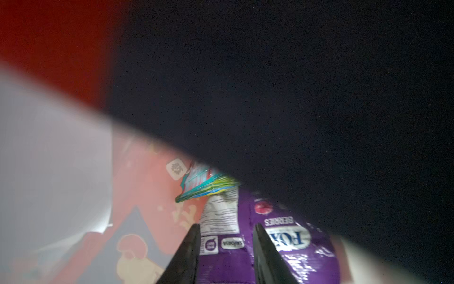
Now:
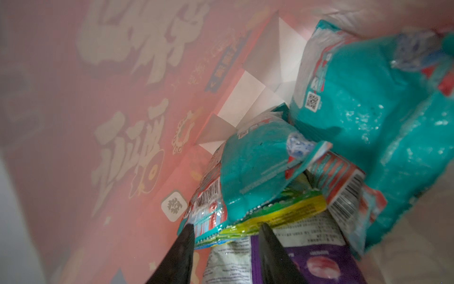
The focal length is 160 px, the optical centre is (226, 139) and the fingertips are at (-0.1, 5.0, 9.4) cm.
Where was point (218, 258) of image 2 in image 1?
[211, 206]
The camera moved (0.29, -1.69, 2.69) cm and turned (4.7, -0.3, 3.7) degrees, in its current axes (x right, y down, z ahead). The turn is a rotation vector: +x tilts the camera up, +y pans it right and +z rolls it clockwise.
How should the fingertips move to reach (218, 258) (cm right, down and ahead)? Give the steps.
In image 1: (211, 206)
Lens distortion: small
Corrected for the turn = (211, 206) rotated by (-4.7, 0.3, -3.7) degrees = (216, 223)
Shift in y = 223 - 258 = -35 px
Pixels from centre = 223 - 139 = 84 px
Depth = (focal length * move down - pixels from centre * move ahead) / shift = (160 * (-1.69) - 84 * 2.69) / (-35) = (-270.4 - 225.96) / (-35) = -496.36 / (-35) = 14.2 cm
Right of the camera ~ -0.7 cm
Down from the camera ~ 9.9 cm
Offset = (right, down, depth) - fingertips = (-0.7, 9.9, 14.2) - (-0.1, 5.0, 9.4) = (-0.6, 4.9, 4.8) cm
Between the fingers? no
